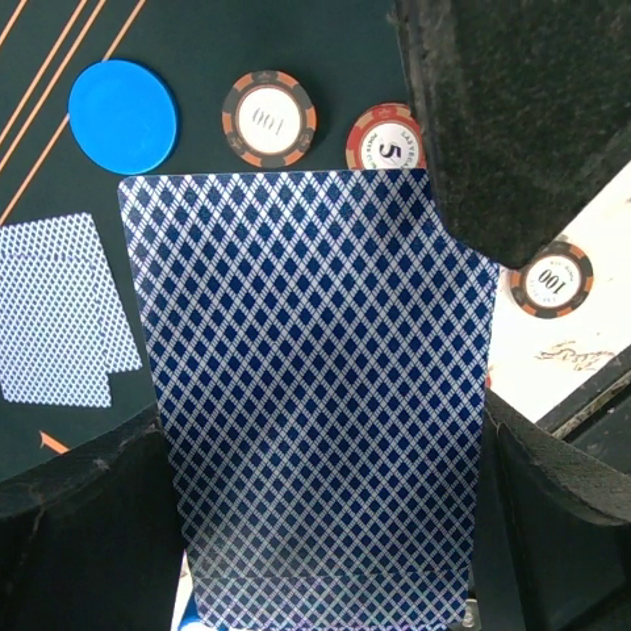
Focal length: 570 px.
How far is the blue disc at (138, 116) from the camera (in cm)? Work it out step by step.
Actual size ≈ 5.0 cm
Edge pixels: (70, 116), (176, 116)
Apparent size = 176 − 70 = 106 px
Distance = focal length × actual size / apparent size = 570 × 5.0 / 106 = 26.9 cm
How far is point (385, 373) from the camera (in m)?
0.107
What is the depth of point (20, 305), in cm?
30.3
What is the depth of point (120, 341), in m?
0.308
